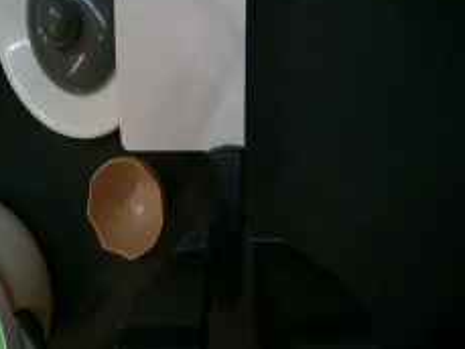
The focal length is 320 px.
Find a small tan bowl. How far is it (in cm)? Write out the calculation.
Location: (126, 193)
Endpoints: (88, 207), (163, 207)
Size in pixels = 163 - 88 = 75 px
Physical size ~ 4.3 cm
Depth = focal length * physical size / size in pixels = 320 * 4.3 / 75 = 18.3 cm
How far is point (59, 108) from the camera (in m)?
0.194
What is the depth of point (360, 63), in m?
0.177
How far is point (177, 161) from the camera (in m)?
0.201
